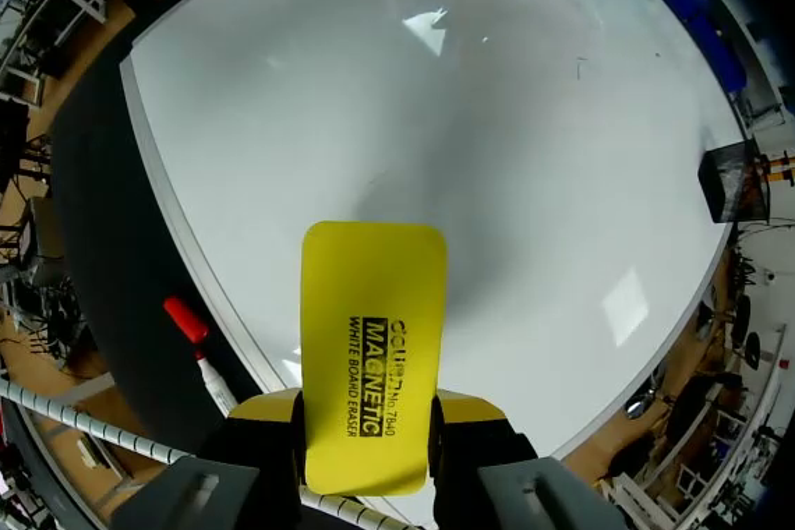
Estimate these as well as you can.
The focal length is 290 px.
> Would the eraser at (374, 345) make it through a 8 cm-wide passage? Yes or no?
yes
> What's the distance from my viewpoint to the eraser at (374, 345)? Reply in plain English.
Close to 8.9 cm.
